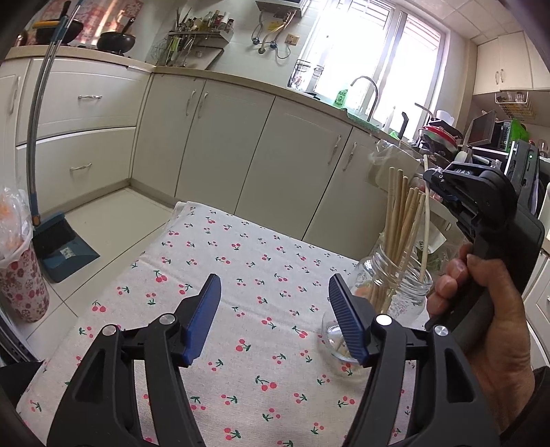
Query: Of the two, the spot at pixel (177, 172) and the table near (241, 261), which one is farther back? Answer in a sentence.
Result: The spot at pixel (177, 172), it's more distant.
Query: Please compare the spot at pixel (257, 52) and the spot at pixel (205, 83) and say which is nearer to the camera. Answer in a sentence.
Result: I'd say the spot at pixel (205, 83).
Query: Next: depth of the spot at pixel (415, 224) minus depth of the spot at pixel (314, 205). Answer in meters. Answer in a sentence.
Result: That's about -0.844 m.
